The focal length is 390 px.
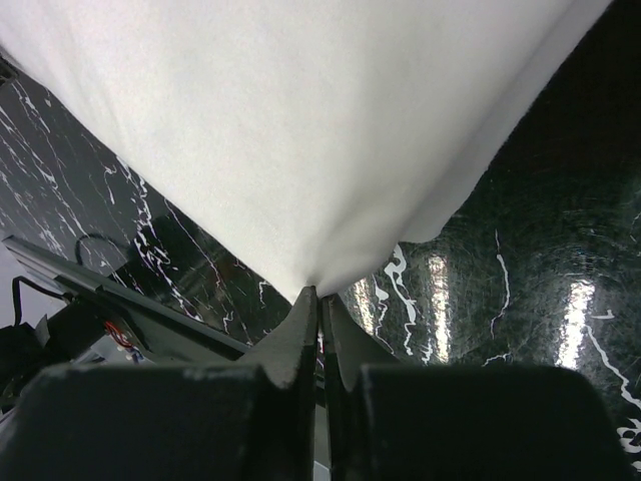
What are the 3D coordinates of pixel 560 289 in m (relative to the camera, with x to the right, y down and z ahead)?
(0.079, 0.015, 0.130)

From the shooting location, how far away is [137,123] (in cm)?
18.1

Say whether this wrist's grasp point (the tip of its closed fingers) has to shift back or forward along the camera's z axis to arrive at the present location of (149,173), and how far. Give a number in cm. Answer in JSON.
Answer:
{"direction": "forward", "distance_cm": 5.1}

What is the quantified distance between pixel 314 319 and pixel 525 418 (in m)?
0.084

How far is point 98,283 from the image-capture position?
1.555 feet

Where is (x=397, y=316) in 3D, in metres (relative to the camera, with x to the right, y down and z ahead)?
(0.035, 0.034, 0.188)

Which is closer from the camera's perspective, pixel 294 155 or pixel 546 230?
pixel 546 230

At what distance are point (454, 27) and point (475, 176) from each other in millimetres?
44

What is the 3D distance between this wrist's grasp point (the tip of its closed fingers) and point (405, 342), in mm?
71

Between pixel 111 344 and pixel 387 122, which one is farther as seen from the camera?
pixel 111 344

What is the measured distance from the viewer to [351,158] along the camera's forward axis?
5.35 inches

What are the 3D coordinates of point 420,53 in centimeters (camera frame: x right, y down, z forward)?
(2.6, -5.3, 10.7)

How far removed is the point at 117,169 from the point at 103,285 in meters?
0.259

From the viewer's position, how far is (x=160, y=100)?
169 millimetres

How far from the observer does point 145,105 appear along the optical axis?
0.571ft

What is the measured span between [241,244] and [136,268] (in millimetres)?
225

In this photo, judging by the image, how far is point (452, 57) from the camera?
10.3 centimetres

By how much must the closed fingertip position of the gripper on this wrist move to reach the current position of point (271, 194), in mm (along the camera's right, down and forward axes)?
(-20, -40, 14)

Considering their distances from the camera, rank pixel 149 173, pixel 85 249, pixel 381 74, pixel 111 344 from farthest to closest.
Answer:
pixel 111 344
pixel 85 249
pixel 149 173
pixel 381 74

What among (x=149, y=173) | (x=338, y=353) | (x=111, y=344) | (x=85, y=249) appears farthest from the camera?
(x=111, y=344)

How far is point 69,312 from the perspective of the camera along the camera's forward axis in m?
0.504

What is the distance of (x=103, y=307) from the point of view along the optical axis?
1.614ft

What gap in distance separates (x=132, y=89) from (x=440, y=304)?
6.48 inches

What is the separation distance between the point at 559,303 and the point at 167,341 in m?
0.414

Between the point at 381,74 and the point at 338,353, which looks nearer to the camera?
the point at 338,353

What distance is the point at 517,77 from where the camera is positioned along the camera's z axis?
10.0cm

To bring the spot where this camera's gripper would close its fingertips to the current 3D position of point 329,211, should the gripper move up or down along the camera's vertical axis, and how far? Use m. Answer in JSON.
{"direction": "up", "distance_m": 0.032}
